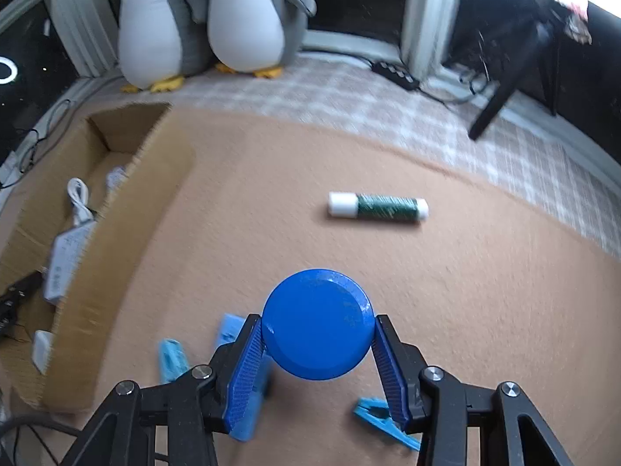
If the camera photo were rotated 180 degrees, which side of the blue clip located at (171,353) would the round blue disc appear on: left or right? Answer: left
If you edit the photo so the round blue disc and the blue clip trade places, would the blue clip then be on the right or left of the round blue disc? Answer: right
